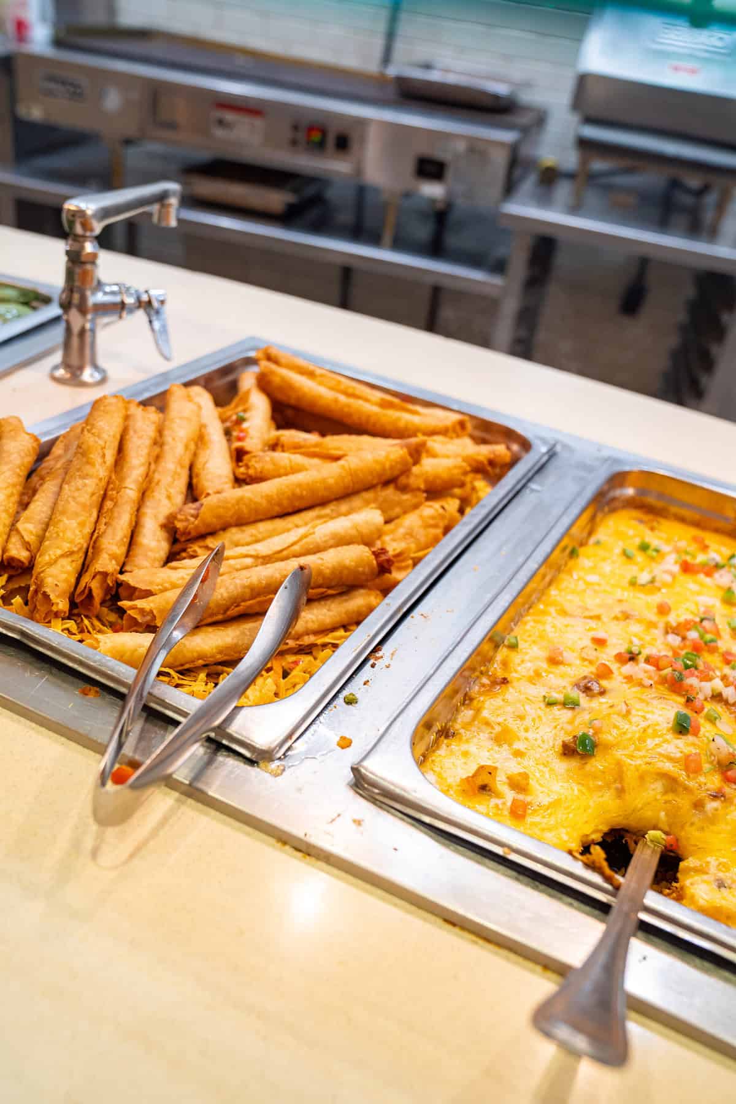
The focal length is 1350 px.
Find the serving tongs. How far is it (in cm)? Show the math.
Position in the image: (212, 706)
Endpoints: (95, 819), (300, 565)
Size in pixels = sqrt((300 - 95)**2 + (819 - 565)**2) = 326 px
Actual size ~ 19.0 cm
Depth = focal length * actual size / size in pixels = 1350 * 19.0 / 326 = 78.7 cm
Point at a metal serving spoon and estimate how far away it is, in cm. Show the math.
Position in the image: (603, 977)
Endpoints: (574, 1052), (649, 843)
Size in pixels = sqrt((649 - 574)**2 + (1052 - 843)**2) = 222 px
Actual size ~ 10.9 cm
Depth = focal length * actual size / size in pixels = 1350 * 10.9 / 222 = 66.3 cm
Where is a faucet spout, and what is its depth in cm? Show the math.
Position in the image: (88, 281)
Endpoints: (77, 386), (128, 189)
Size in pixels = sqrt((128 - 77)**2 + (386 - 189)**2) = 203 px
Actual size ~ 17.7 cm
Depth = focal length * actual size / size in pixels = 1350 * 17.7 / 203 = 117.7 cm
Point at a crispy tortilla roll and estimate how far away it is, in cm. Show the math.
Position in the image: (240, 634)
Endpoints: (85, 643), (378, 603)
Size in pixels = sqrt((378 - 85)**2 + (643 - 603)**2) = 296 px
Actual size ~ 19.4 cm
Depth = focal length * actual size / size in pixels = 1350 * 19.4 / 296 = 88.5 cm
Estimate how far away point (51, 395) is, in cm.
117.6
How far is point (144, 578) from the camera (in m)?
0.906
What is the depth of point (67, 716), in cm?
80.4
